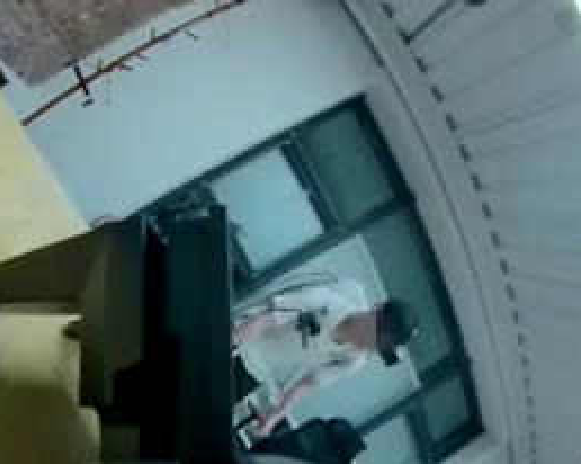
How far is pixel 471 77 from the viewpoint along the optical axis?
2.131 meters

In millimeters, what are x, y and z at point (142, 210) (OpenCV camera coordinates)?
(-1013, -175, 2230)

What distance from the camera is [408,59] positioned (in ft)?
8.111

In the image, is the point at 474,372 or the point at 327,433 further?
the point at 474,372

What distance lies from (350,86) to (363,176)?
0.693 m

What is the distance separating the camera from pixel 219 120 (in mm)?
2256

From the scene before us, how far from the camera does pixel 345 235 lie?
8.903 ft

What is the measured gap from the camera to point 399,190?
2.868 meters

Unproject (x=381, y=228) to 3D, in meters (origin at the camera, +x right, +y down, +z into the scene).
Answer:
(0.735, -0.035, 2.835)

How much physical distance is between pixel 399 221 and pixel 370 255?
1.252 ft

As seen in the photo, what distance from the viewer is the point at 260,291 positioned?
2.502m

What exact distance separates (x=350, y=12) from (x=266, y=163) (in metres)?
1.322

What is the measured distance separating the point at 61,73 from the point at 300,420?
321.6 cm

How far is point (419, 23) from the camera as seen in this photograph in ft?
7.351

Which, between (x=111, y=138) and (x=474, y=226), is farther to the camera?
(x=474, y=226)

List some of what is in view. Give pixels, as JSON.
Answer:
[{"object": "thin dark slab", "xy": [190, 386]}]

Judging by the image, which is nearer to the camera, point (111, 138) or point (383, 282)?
point (111, 138)

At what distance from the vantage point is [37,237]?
0.215 m
